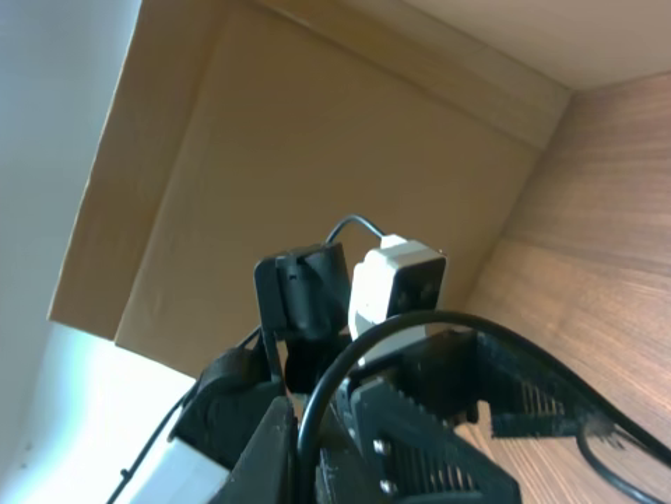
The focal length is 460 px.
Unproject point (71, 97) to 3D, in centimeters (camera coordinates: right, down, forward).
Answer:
(-121.2, -71.1, 199.0)

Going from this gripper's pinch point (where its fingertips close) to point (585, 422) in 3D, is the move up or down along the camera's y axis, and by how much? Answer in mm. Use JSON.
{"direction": "down", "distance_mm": 48}

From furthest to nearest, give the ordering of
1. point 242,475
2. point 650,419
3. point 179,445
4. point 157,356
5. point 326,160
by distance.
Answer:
point 157,356
point 326,160
point 650,419
point 179,445
point 242,475

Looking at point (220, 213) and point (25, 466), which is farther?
point (25, 466)

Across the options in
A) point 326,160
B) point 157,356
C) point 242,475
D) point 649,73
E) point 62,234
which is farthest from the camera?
point 62,234

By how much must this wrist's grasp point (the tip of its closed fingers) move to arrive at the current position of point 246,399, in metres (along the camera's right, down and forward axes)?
(-0.053, 0.064, 0.205)

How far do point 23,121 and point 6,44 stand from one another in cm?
33.4

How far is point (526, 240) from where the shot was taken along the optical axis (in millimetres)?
777

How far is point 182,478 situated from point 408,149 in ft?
2.180

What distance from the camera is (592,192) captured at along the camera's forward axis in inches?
26.50

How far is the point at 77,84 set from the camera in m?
1.980

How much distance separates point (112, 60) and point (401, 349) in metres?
2.205

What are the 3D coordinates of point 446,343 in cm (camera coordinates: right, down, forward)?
(6.5, 5.4, 27.2)

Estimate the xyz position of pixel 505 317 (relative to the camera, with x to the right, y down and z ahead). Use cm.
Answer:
(27.1, 10.5, 74.8)

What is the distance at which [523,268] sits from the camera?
0.755m

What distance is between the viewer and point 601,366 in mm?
540

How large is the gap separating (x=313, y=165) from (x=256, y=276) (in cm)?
53.1

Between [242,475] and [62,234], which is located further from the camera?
[62,234]

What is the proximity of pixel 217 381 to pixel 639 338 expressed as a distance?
0.458 meters

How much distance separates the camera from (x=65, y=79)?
6.463 ft

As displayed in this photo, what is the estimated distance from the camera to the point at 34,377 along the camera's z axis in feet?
7.522

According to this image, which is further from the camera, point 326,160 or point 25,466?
point 25,466

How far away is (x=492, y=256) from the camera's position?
85.6cm

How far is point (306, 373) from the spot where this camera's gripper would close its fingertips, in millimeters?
225

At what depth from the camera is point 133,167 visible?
81.0 cm

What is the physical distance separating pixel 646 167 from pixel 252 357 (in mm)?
555

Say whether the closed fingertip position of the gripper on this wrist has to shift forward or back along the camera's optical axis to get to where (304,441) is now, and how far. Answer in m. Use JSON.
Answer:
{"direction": "back", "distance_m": 0.018}
